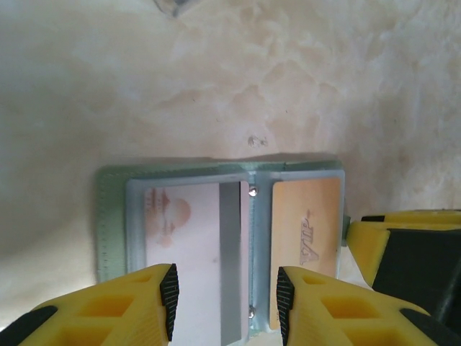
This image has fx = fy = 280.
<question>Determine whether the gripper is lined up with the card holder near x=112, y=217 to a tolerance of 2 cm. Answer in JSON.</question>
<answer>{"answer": false}</answer>
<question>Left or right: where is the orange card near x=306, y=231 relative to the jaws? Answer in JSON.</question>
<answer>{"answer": "right"}</answer>
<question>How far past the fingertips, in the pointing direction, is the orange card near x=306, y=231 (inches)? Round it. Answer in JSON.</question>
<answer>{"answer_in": 3}</answer>
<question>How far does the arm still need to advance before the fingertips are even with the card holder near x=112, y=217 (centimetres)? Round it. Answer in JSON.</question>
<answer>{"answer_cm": 3}</answer>
